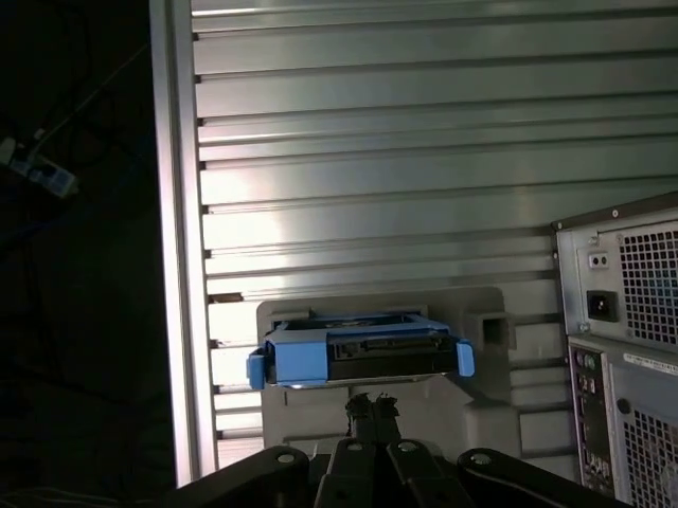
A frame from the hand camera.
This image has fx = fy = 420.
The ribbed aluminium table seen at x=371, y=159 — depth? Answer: roughly 37.7 centimetres
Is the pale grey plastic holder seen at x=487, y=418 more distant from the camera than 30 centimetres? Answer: no
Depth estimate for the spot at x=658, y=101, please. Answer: roughly 38.6 centimetres
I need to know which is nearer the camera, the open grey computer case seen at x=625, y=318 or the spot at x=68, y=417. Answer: the open grey computer case seen at x=625, y=318
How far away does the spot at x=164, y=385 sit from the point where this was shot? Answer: roughly 116.3 centimetres
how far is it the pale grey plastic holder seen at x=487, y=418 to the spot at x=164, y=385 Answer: roughly 112.7 centimetres
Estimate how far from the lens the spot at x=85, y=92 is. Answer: roughly 118.3 centimetres
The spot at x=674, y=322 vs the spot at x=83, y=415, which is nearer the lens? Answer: the spot at x=674, y=322
